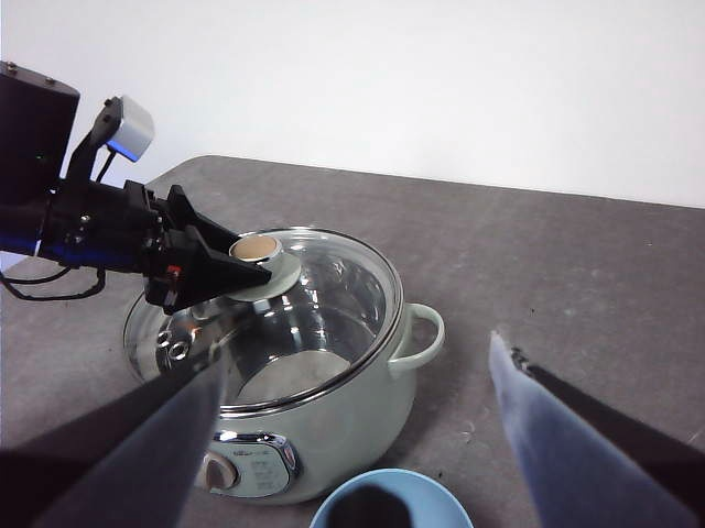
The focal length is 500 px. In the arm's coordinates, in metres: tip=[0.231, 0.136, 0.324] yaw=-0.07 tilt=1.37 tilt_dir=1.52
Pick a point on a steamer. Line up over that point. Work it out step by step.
Steamer: at (331, 428)
Spot straight below the gripper: below the picture
Gap right in the picture ≈ -0.037 m
Gap up in the picture ≈ 0.139 m
Picture right, in the arm's axes = (cos(yaw), sin(yaw)) = (cos(-0.07), sin(-0.07)) = (0.998, -0.070)
Picture up, in the arm's axes = (-sin(yaw), cos(yaw)) = (0.070, 0.998)
Move = gap right × picture right + gap up × picture up = -0.037 × (0.998, -0.070) + 0.139 × (0.070, 0.998) = (-0.027, 0.141) m
New position = tip + move = (0.231, 0.136) + (-0.027, 0.141) = (0.204, 0.277) m
Length of the move = √((-0.027)² + 0.141²) = 0.144 m
Lined up before moving (within 0.02 m)? 0.144 ≥ 0.02, so no
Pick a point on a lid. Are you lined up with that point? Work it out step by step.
Lid: at (318, 298)
Spot straight below the gripper: below the picture
Gap right in the picture ≈ -0.059 m
Gap up in the picture ≈ 0.309 m
Picture right, in the arm's axes = (cos(yaw), sin(yaw)) = (cos(-0.07), sin(-0.07)) = (0.998, -0.070)
Picture up, in the arm's axes = (-sin(yaw), cos(yaw)) = (0.070, 0.998)
Move = gap right × picture right + gap up × picture up = -0.059 × (0.998, -0.070) + 0.309 × (0.070, 0.998) = (-0.037, 0.313) m
New position = tip + move = (0.231, 0.136) + (-0.037, 0.313) = (0.194, 0.449) m
Length of the move = √((-0.037)² + 0.313²) = 0.315 m
Lined up (within 0.02 m)? 0.315 ≥ 0.02, so no
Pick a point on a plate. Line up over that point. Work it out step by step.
Plate: at (386, 502)
Spot straight below the gripper: below the picture
Gap right in the picture ≈ -0.001 m
Gap up in the picture ≈ 0.125 m
Picture right, in the arm's axes = (cos(yaw), sin(yaw)) = (cos(-0.07), sin(-0.07)) = (0.998, -0.070)
Picture up, in the arm's axes = (-sin(yaw), cos(yaw)) = (0.070, 0.998)
Move = gap right × picture right + gap up × picture up = -0.001 × (0.998, -0.070) + 0.125 × (0.070, 0.998) = (0.008, 0.125) m
New position = tip + move = (0.231, 0.136) + (0.008, 0.125) = (0.239, 0.261) m
Length of the move = √(0.008² + 0.125²) = 0.125 m
Lined up before moving (within 0.02 m)? 0.125 ≥ 0.02, so no
